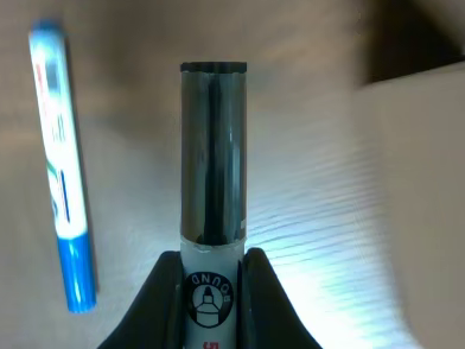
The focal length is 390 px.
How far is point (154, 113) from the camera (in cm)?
20.2
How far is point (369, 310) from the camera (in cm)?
20.9
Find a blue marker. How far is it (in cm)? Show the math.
Position in the image: (48, 35)
Edge pixels: (44, 21), (82, 313)
Apparent span = sqrt((82 - 44)^2 + (313 - 21)^2) = 294 px
Actual span ≈ 15.0 cm
Distance = focal length * actual span / apparent span = 390 * 15.0 / 294 = 19.9 cm
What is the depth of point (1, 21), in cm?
19.8
